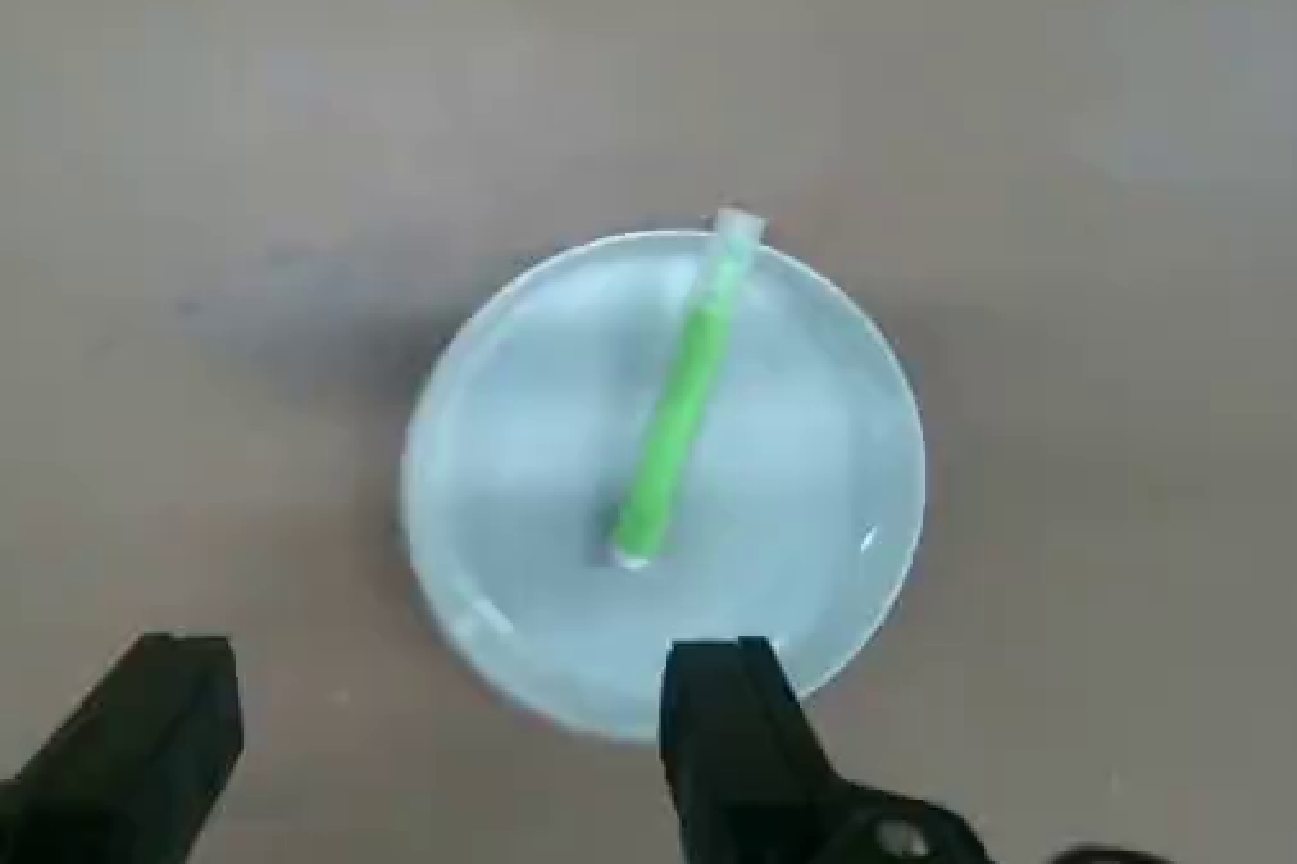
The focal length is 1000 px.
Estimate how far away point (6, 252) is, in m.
0.35
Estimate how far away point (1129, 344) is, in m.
0.37
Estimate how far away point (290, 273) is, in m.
0.36
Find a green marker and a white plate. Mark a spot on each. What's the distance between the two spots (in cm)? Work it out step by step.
Green marker: pixel (647, 516), depth ≈ 35.8 cm
White plate: pixel (801, 503), depth ≈ 36.6 cm
Gap across the image ≈ 5.8 cm
Depth gap = 36.6 − 35.8 = 0.8 cm
Straight-line distance = √(gap across the image² + depth gap²) = √(5.8² + 0.8²) = 5.9 cm
